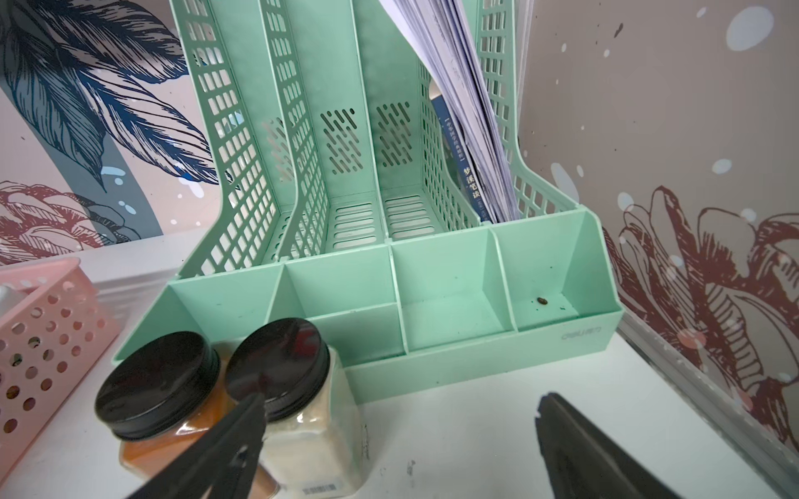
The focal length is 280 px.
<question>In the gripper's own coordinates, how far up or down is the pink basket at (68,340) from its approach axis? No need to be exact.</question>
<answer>down by 0.08 m</answer>
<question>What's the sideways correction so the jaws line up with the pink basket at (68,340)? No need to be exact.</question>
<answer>left by 0.28 m</answer>
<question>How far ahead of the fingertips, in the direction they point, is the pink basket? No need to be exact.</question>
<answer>0.11 m</answer>
